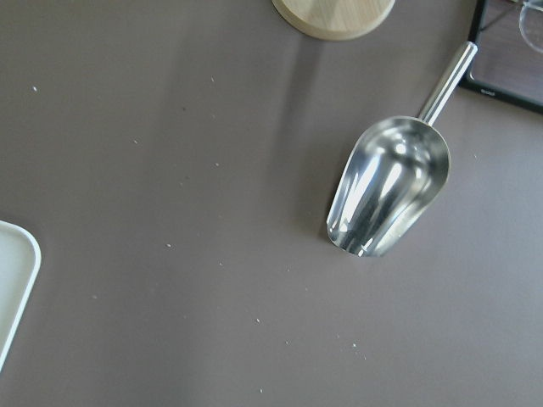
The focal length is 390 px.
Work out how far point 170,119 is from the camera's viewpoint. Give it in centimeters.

Approx. 40.6 cm

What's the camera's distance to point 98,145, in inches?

Approx. 15.6 in

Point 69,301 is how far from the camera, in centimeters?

Approx. 38.0 cm

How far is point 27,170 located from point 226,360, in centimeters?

Approx. 27.4 cm

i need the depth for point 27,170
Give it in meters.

Approx. 0.387 m

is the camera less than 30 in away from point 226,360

Yes

